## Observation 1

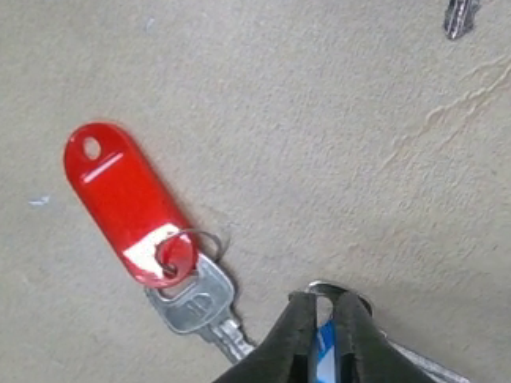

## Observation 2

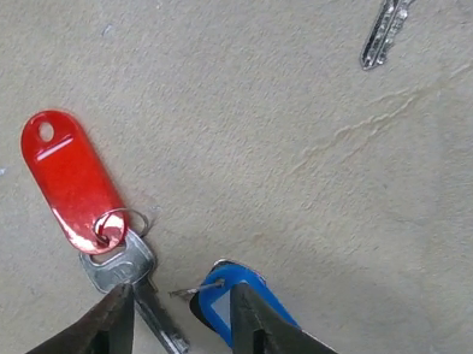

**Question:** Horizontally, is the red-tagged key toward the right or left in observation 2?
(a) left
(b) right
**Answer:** (a) left

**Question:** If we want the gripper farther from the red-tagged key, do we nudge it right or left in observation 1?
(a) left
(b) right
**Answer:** (b) right

